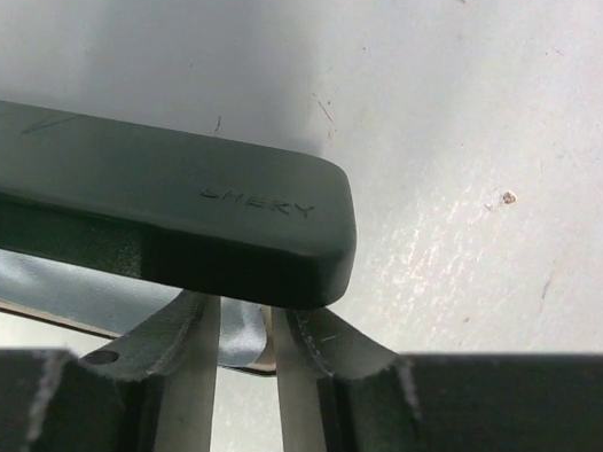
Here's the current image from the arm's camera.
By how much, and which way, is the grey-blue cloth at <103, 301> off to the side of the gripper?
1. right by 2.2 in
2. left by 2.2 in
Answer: 2
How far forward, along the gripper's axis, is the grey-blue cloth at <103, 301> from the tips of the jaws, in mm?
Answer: 8 mm
